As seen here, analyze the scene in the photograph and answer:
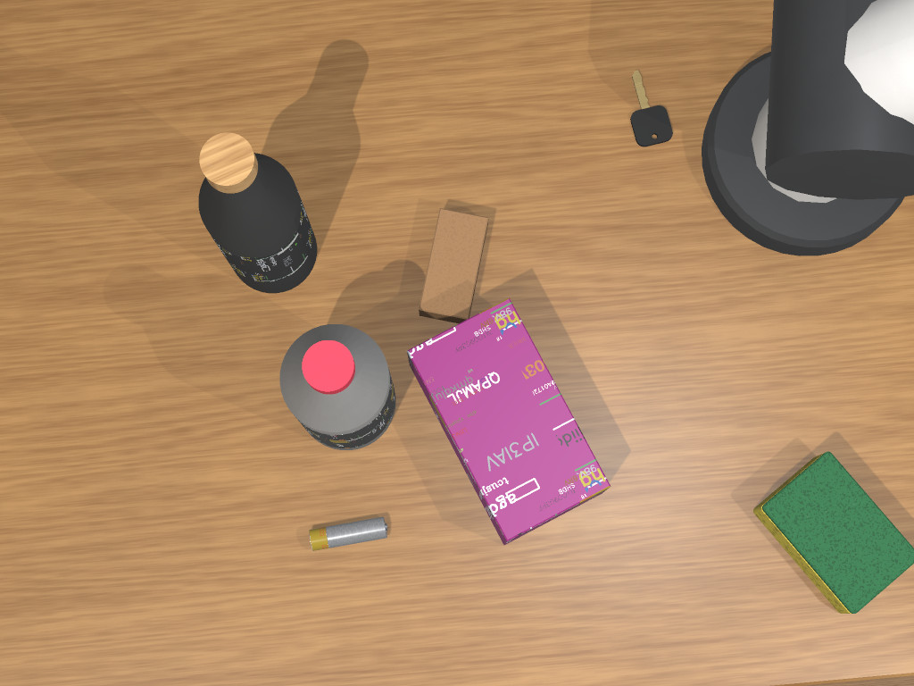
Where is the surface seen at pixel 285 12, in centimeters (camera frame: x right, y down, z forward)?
(-12.0, -23.1, 115.5)

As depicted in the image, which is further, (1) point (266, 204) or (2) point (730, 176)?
(2) point (730, 176)

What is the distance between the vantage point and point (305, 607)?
1089mm

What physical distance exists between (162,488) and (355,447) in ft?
0.438

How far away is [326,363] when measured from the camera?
37.38 inches

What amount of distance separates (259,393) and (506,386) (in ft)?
0.583

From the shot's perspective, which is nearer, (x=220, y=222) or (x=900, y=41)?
(x=900, y=41)

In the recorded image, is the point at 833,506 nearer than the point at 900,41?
No

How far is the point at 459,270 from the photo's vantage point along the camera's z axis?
43.36 inches

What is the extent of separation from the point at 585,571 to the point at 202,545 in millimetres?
255

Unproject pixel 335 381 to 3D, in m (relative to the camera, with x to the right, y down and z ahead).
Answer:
(-0.070, 0.022, 0.948)

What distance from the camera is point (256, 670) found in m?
1.083

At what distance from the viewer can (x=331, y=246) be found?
3.702ft

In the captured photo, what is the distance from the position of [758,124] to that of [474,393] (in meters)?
0.261

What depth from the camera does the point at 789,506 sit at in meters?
1.061

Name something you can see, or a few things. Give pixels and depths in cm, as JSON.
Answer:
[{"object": "box", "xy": [507, 421], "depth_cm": 104.2}]

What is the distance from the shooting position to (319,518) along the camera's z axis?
109.9 centimetres

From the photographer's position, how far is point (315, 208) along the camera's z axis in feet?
3.716
